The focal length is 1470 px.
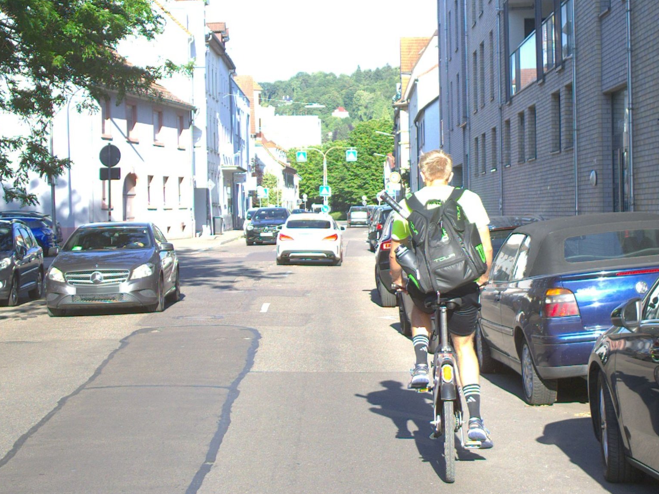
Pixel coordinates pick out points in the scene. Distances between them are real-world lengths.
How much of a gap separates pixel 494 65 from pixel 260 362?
3421 cm

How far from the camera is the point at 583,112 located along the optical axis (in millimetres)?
29564

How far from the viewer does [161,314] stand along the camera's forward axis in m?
22.1

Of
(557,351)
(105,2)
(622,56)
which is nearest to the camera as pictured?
(557,351)

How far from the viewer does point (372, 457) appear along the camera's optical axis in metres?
9.38

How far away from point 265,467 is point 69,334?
10.6 meters

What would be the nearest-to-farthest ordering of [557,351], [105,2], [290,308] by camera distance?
[557,351], [105,2], [290,308]

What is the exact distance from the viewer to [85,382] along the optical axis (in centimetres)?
1367

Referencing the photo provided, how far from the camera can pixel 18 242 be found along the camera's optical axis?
85.8 feet

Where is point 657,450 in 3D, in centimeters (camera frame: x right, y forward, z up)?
(187, 845, -116)

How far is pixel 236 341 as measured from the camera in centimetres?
1719

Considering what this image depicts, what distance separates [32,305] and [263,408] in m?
14.5

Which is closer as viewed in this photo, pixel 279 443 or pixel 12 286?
pixel 279 443

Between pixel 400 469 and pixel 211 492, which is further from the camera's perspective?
pixel 400 469

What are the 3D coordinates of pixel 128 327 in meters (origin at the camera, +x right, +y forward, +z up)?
(-2.69, 19.67, -1.07)

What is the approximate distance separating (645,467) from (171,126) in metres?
63.8

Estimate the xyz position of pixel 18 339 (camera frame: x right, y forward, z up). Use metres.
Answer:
(-3.92, 18.55, -1.16)

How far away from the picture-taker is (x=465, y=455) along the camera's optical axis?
315 inches

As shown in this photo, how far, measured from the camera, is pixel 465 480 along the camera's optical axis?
8.08 meters

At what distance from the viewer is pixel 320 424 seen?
10674 millimetres

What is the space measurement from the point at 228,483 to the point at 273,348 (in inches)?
321

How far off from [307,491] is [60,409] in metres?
4.09

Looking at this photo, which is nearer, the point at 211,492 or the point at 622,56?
the point at 211,492
